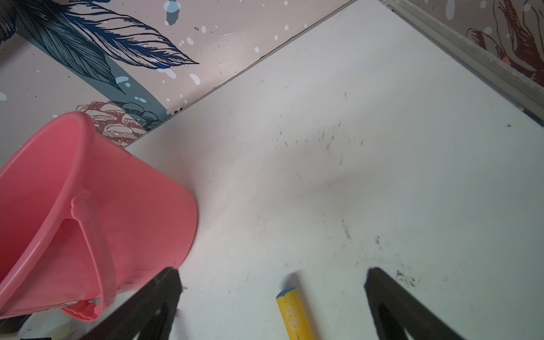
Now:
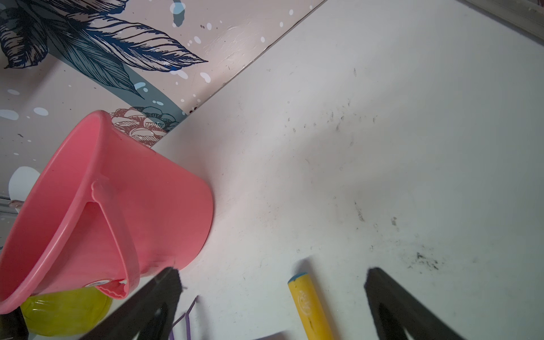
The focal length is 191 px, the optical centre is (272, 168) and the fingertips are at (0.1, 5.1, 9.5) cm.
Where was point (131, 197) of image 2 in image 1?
[113, 210]
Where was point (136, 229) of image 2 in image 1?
[115, 244]
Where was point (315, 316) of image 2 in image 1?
[302, 331]
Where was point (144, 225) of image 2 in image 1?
[123, 239]
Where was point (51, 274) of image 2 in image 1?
[14, 298]
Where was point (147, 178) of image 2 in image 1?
[133, 187]
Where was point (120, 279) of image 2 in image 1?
[93, 299]
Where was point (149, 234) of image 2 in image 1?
[128, 248]
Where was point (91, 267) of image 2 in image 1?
[61, 288]
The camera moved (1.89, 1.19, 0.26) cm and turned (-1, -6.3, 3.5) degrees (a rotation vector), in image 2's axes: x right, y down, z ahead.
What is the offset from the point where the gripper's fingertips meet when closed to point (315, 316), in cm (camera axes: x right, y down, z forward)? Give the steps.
Same point in image 1: (302, 331)
Lens distortion: small
Without the rotation = (302, 331) rotated by (1, 6.3, -3.5) degrees = (333, 327)
Disparity in x = 333 − 315 = 18 px
Pixels from centre = 333 − 272 = 61 px
Depth = (focal length × move right − pixels from centre × move ahead) ÷ disparity = (191 × 1.89 − 61 × 0.26) ÷ 18 = (360.99 − 15.86) ÷ 18 = 345.13 ÷ 18 = 19.2 cm
Right of the camera ≈ 4.2 cm
Down from the camera ≈ 13.9 cm
Offset = (right, down, depth) − fingertips = (4.2, 13.9, 19.2) − (0.1, 5.1, 9.5) = (4.1, 8.8, 9.7) cm
Would closing now pinch that exact spot? no
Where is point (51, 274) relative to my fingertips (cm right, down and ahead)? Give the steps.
Same point in image 1: (14, 298)
Lens distortion: small
Without the rotation = (14, 298) rotated by (1, 6.3, -3.5) degrees = (75, 291)
Disparity in x = 75 − 51 = 24 px
Pixels from centre = 75 − 272 = -197 px
Depth = (focal length × move right − pixels from centre × move ahead) ÷ disparity = (191 × 1.89 − (-197) × 0.26) ÷ 24 = (360.99 − (-51.22)) ÷ 24 = 412.21 ÷ 24 = 17.2 cm
Right of the camera ≈ -20.0 cm
Down from the camera ≈ 9.0 cm
Offset = (right, down, depth) − fingertips = (-20.0, 9.0, 17.2) − (0.1, 5.1, 9.5) = (-20.1, 3.9, 7.7) cm
Would closing now pinch that exact spot? no
